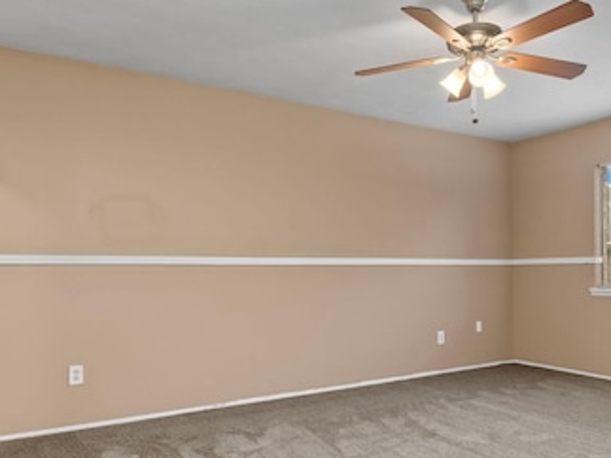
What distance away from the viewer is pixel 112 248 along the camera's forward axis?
4.11m

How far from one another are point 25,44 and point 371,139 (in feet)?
8.65

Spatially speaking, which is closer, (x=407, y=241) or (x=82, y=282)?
(x=82, y=282)

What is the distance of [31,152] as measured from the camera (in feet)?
12.9

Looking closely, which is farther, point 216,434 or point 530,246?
point 530,246

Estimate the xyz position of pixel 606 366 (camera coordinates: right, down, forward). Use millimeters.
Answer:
(2750, 1251, 4721)

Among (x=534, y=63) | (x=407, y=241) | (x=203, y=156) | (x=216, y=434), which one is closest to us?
(x=534, y=63)

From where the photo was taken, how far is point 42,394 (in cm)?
382

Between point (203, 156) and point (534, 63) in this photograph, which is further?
point (203, 156)

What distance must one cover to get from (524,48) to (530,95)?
0.89 metres

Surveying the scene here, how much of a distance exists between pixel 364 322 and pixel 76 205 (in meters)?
2.41

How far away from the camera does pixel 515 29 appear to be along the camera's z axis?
8.38ft

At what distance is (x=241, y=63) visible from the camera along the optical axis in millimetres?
3974

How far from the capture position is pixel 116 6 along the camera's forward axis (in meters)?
3.26

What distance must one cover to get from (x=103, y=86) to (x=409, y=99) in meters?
2.21

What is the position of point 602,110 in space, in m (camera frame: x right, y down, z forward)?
(2.57, -1.02, 4.61)

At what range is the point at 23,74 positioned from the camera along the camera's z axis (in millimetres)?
3949

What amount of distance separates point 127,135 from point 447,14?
2339mm

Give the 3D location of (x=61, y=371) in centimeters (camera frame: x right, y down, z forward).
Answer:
(-153, 93, 388)

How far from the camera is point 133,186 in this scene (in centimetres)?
419

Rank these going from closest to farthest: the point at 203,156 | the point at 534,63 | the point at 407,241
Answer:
the point at 534,63 → the point at 203,156 → the point at 407,241

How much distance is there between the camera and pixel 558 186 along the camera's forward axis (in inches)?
209

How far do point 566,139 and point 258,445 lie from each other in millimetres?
4044
